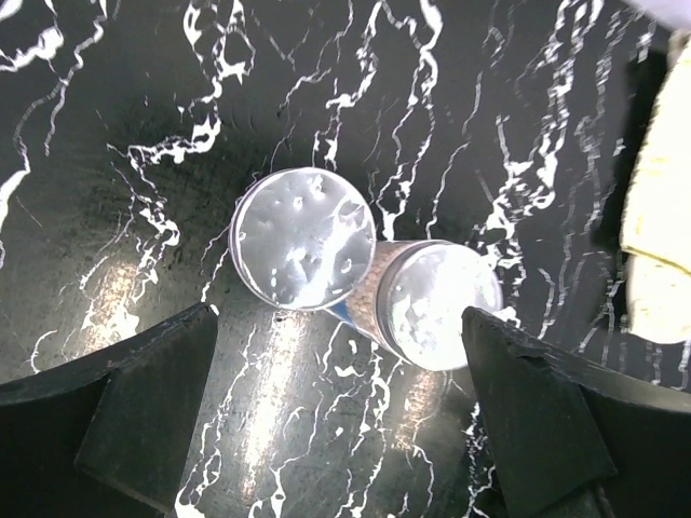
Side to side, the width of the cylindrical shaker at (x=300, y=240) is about 5.8 centimeters.
